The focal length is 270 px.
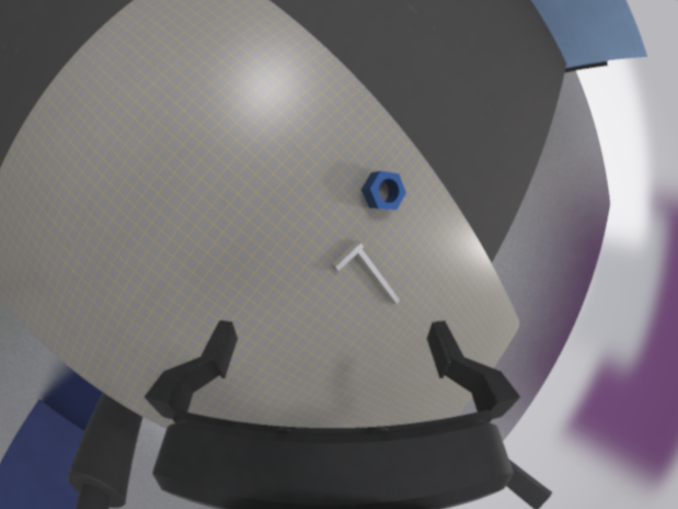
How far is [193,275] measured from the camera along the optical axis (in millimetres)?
185

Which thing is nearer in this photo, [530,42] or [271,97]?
[271,97]

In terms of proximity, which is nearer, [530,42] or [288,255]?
[288,255]

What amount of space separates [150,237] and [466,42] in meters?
0.418

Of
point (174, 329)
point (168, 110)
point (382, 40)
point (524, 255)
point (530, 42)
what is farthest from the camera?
point (524, 255)

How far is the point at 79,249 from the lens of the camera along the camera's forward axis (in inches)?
5.53

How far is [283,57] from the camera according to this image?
177 millimetres

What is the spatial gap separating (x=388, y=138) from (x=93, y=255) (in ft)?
0.900

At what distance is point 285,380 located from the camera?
23.2 centimetres

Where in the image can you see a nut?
(392, 187)

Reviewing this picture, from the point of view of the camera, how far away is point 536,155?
335mm

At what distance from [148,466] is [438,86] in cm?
206.8

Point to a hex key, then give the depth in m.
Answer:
(369, 267), 0.234 m

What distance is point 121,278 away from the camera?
0.160m

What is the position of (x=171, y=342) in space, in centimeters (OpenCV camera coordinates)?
(-14.1, 7.4, 18.5)

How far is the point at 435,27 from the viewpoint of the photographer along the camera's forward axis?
0.224 m

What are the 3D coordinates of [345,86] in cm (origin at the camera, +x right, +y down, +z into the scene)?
(0.6, -14.8, 20.2)

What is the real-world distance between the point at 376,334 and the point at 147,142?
0.270m

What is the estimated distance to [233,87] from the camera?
0.168m
